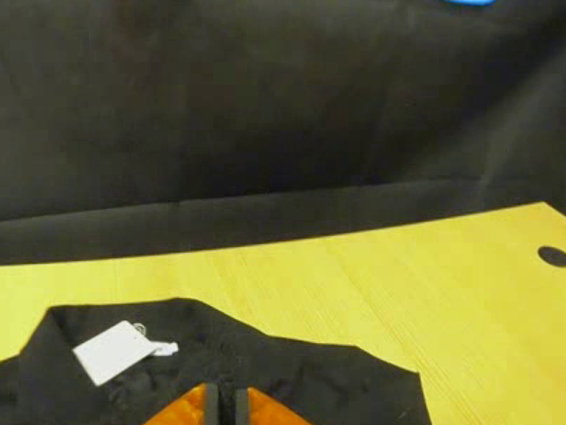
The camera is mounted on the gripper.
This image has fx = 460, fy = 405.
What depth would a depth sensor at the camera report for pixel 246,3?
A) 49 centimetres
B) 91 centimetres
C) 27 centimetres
A
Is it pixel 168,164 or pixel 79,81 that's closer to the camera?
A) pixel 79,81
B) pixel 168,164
A
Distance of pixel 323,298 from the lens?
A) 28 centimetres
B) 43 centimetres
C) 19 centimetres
B
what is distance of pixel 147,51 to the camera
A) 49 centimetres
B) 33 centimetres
A
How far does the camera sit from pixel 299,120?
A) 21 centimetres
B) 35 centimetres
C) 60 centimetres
C
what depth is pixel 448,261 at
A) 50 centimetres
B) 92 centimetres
A
